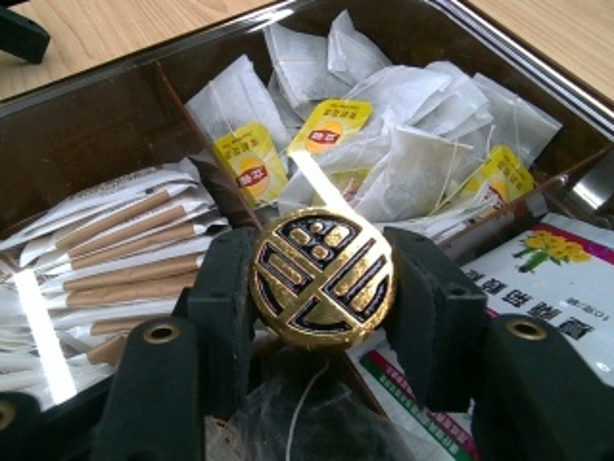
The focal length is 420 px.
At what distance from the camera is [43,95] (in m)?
0.150

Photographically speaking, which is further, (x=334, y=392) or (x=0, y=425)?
(x=334, y=392)

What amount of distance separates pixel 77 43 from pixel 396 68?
0.213 m

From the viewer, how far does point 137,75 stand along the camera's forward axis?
0.539 feet

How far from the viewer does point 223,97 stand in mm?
177

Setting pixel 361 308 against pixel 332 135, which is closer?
pixel 361 308

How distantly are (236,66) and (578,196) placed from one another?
0.147 m

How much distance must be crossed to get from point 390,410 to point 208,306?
78 millimetres

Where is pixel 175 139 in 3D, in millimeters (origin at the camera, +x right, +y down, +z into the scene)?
(-62, -43, 192)

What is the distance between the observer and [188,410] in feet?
0.167

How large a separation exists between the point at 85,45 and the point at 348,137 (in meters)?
0.211

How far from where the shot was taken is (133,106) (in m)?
0.174

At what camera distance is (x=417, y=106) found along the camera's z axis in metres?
0.161

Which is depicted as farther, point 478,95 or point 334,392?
point 478,95

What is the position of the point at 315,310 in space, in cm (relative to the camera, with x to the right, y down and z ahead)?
(0.1, 1.5, 7.7)

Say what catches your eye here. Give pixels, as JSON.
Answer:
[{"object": "dark net bag", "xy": [317, 412]}]

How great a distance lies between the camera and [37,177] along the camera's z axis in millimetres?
172

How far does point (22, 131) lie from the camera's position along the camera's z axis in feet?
0.507
